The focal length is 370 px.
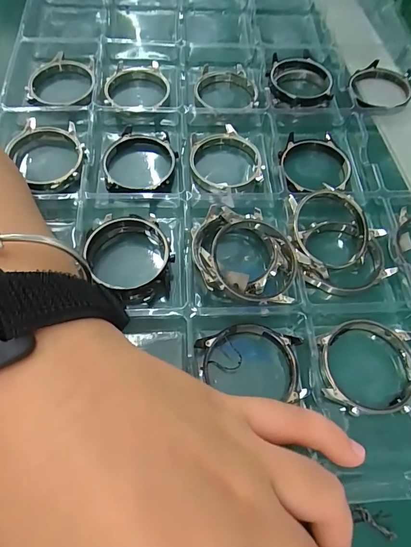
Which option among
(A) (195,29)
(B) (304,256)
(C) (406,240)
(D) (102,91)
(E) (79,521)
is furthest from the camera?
(A) (195,29)

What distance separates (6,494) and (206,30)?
362 mm

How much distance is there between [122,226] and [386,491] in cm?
18.2

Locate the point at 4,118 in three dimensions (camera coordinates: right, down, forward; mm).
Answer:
(-133, -103, 242)

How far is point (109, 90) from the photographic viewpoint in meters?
0.268

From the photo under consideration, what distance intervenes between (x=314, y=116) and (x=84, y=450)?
0.836 ft

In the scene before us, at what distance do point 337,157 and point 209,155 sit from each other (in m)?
0.087

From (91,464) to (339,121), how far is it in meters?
0.265

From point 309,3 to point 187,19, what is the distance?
0.362 feet

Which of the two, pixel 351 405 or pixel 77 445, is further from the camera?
pixel 351 405

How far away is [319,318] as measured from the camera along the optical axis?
7.78 inches

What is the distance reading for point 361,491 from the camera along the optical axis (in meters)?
0.160

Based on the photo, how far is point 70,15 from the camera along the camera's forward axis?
1.054 ft

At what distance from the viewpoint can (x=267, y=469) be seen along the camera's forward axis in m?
0.124

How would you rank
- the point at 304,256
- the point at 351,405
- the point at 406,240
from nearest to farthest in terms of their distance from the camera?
the point at 351,405 → the point at 304,256 → the point at 406,240

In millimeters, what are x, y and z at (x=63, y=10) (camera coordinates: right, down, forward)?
(-123, -227, 317)

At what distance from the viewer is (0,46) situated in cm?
47.7

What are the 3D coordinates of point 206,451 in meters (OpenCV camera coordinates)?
(0.000, 0.055, 0.114)

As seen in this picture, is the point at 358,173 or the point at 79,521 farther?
the point at 358,173

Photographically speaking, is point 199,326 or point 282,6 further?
point 282,6

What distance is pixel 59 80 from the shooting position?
27.7cm

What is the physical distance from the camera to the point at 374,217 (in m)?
0.232

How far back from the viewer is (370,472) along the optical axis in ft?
0.537
